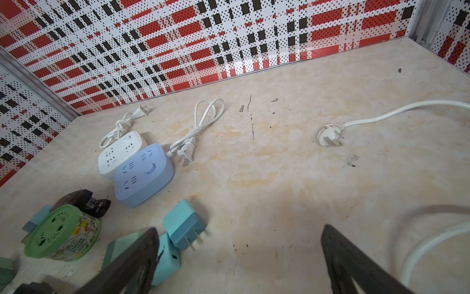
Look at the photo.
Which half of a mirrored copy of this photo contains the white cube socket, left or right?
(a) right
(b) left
(a) right
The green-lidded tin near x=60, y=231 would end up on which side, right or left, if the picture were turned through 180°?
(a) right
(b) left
(a) right
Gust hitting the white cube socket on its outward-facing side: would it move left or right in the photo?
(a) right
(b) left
(a) right
